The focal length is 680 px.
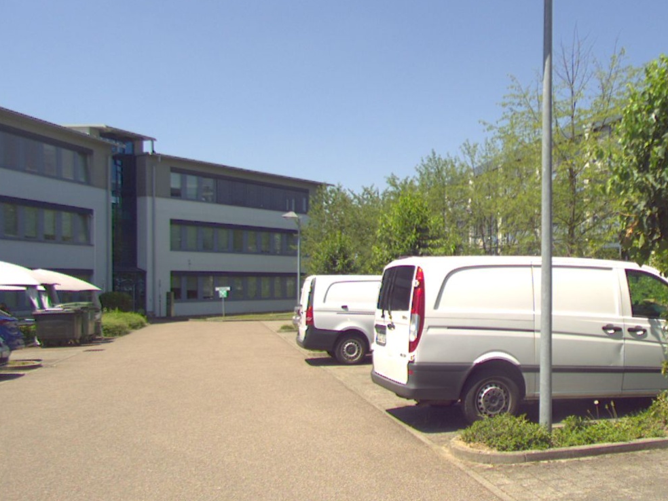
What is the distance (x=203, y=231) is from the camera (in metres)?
47.3

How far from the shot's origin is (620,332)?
7335 mm

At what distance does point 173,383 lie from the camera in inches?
491

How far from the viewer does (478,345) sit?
703cm

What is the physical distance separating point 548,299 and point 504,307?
1.83 feet

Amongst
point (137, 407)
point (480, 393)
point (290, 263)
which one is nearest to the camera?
point (480, 393)

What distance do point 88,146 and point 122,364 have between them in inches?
1036

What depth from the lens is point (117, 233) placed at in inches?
1707

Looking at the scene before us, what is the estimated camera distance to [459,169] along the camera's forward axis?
38.4 m

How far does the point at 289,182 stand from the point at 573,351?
4643cm

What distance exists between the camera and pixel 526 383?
7163 millimetres

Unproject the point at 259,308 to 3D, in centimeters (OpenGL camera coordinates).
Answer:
(-518, -413, -5031)

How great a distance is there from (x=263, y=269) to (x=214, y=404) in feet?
135

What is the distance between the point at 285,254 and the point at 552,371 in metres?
45.9

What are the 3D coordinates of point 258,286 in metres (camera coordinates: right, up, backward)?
(-5.23, -2.61, -50.61)

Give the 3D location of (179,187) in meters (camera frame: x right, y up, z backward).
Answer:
(-9.63, 3.88, -46.08)

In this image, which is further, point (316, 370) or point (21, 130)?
point (21, 130)

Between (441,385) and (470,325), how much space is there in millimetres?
690

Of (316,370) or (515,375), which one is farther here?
(316,370)

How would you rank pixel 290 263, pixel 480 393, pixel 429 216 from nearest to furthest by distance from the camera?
pixel 480 393 < pixel 429 216 < pixel 290 263

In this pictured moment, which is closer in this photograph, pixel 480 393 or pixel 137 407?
pixel 480 393

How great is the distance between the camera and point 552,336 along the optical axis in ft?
23.5

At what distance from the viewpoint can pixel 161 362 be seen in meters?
16.7
